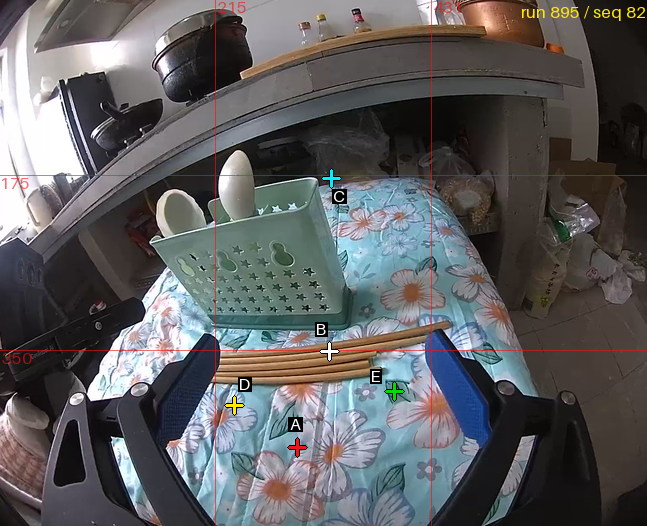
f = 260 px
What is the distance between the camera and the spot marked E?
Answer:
Close to 0.191 meters.
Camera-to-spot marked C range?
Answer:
0.684 meters.
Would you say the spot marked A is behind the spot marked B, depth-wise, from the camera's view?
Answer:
Nope.
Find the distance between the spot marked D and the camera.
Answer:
Somewhere near 0.212 meters.
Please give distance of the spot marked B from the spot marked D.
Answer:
Roughly 0.108 meters in a straight line.
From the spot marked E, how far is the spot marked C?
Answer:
About 0.598 meters.
